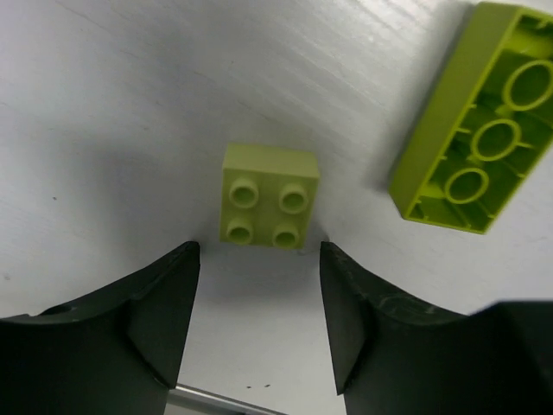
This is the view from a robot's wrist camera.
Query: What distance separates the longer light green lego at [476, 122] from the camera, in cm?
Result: Depth: 9.9 centimeters.
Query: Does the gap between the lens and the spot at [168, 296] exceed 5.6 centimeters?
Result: Yes
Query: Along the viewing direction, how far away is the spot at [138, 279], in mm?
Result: Roughly 97 millimeters.
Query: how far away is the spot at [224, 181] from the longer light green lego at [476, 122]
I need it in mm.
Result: Estimated: 78 millimeters.
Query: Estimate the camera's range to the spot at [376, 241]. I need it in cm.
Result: The spot at [376, 241] sits about 14.8 centimeters away.
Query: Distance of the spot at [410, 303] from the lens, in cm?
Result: Somewhere near 8.0 centimeters.
